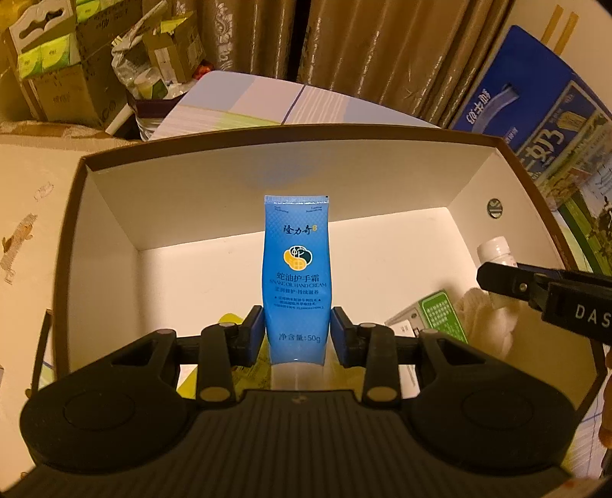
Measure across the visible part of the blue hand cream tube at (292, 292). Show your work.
Physical span ≈ 3.9 cm
Opposite edges: (262, 292), (331, 292)
Span in the image = 331 − 262 = 69 px
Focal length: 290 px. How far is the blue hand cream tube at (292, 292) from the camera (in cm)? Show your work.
Distance = focal length × physical span ÷ span in the image = 290 × 3.9 ÷ 69 = 16.4 cm
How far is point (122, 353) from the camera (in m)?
0.07
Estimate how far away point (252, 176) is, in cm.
18.7
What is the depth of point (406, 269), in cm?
26.3
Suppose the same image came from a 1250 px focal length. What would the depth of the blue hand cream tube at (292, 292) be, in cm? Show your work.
Distance = focal length × physical span ÷ span in the image = 1250 × 3.9 ÷ 69 = 70.7 cm
